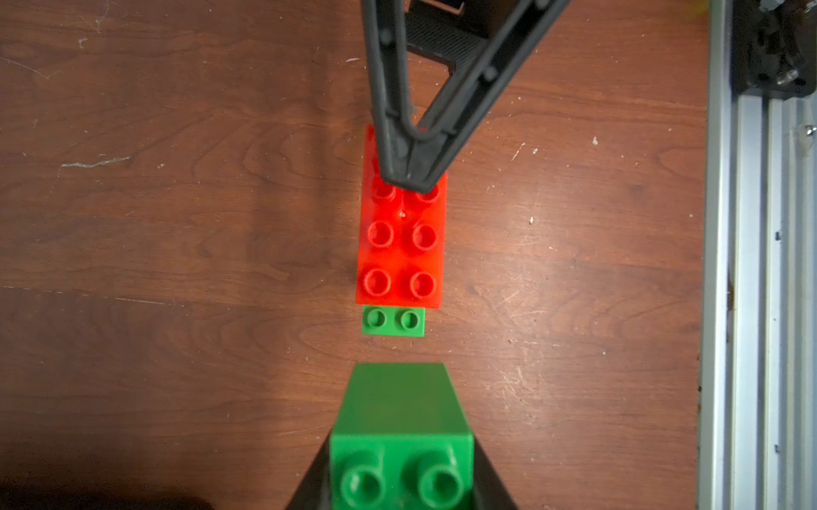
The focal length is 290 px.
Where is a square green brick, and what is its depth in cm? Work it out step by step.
Pixel: (401, 440)
Opposite edges: (330, 436), (472, 436)
Span in pixels = 472 − 330 = 142 px
Actual span ≈ 3.3 cm
Depth = focal length × actual span ÷ span in pixels = 290 × 3.3 ÷ 142 = 6.7 cm
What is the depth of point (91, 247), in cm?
23.4
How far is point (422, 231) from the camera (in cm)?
10.7
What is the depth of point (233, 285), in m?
0.237
